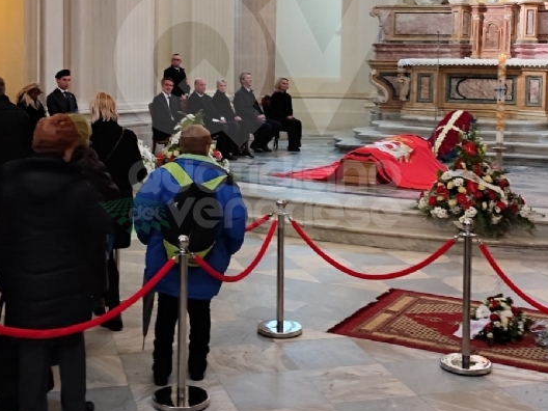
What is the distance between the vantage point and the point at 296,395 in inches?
197

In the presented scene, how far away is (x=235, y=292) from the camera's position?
7.14 m

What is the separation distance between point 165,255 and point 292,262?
3290mm

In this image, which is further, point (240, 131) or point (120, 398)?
point (240, 131)

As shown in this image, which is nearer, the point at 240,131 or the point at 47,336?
the point at 47,336

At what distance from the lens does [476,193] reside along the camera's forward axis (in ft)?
28.2

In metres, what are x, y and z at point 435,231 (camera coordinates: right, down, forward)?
(1.74, 0.27, 8.79)

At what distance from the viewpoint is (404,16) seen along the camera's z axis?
15.7 meters

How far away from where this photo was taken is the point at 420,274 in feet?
26.0

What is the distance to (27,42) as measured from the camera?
1158 centimetres

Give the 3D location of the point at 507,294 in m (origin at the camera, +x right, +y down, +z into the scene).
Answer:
(1.99, 0.74, 7.05)

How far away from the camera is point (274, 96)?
15409 millimetres

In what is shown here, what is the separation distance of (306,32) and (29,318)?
17.9m

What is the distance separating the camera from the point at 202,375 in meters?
5.21

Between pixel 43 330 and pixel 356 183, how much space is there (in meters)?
7.31

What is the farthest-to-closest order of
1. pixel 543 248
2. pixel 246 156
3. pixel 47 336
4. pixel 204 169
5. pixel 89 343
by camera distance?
pixel 246 156
pixel 543 248
pixel 89 343
pixel 204 169
pixel 47 336

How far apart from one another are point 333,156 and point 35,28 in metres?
5.70

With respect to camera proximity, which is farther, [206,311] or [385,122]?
[385,122]

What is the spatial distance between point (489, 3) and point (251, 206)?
7.62 metres

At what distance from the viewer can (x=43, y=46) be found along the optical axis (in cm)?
1157

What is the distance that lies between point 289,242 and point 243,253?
0.71 m

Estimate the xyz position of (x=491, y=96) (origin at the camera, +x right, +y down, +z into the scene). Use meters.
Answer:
(3.97, -2.01, 14.63)

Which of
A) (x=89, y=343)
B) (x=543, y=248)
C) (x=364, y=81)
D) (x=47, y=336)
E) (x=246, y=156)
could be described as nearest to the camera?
(x=47, y=336)
